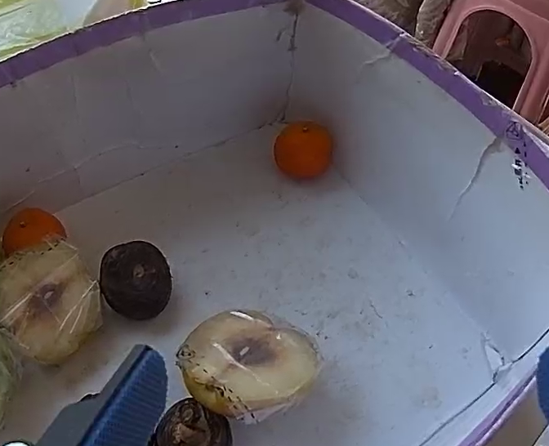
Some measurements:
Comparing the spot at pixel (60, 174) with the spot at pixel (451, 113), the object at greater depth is the spot at pixel (60, 174).
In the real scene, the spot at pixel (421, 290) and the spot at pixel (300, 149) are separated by 0.115 m, point to point.
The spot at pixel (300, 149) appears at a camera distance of 0.317 m.
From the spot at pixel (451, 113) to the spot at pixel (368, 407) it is 0.157 m.
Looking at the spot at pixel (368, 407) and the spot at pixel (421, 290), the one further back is the spot at pixel (421, 290).
